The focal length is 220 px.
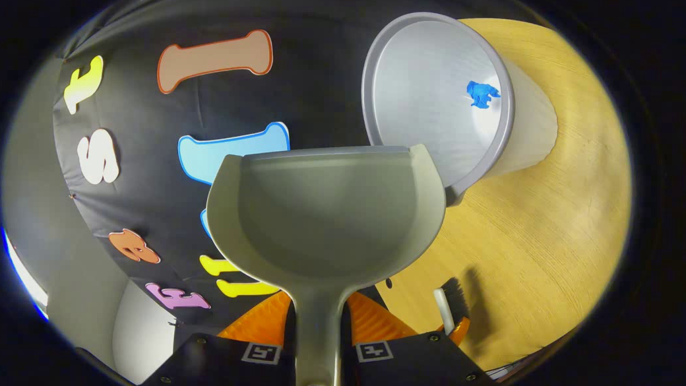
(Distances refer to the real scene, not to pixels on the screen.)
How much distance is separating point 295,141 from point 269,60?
212mm

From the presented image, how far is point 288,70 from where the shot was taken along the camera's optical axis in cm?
35.2

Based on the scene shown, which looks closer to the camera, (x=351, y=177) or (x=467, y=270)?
(x=351, y=177)

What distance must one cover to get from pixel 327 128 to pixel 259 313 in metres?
0.422

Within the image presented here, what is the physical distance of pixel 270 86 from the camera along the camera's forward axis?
0.360m

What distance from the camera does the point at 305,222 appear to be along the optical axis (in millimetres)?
165

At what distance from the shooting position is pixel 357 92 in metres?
0.416

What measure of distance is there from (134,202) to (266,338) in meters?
0.654

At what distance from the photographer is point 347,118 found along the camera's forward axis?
444 mm

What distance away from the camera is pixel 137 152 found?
33.2 cm

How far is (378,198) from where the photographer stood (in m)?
0.172

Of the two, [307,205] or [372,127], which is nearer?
[307,205]

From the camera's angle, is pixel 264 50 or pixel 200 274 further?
pixel 200 274

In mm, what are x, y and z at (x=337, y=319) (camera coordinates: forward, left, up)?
(99, 1, -80)

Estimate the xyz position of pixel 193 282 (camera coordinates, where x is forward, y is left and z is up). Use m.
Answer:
(0.586, 0.555, -0.393)

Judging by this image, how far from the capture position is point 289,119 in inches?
16.08

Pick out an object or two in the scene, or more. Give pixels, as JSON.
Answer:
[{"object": "garbage bin", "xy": [438, 96]}]

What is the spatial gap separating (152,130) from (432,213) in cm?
56.6
